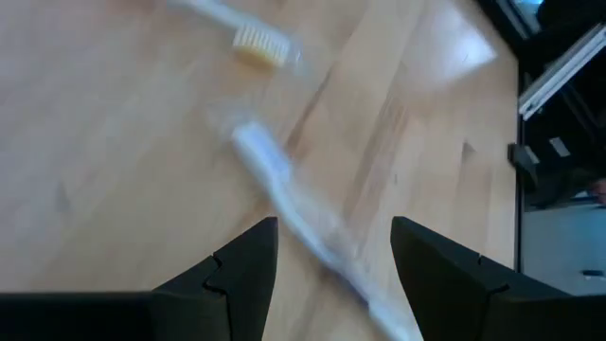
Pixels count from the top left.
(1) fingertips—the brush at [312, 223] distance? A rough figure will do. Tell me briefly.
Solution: Roughly 49 millimeters.
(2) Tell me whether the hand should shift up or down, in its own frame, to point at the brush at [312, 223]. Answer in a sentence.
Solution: It's down.
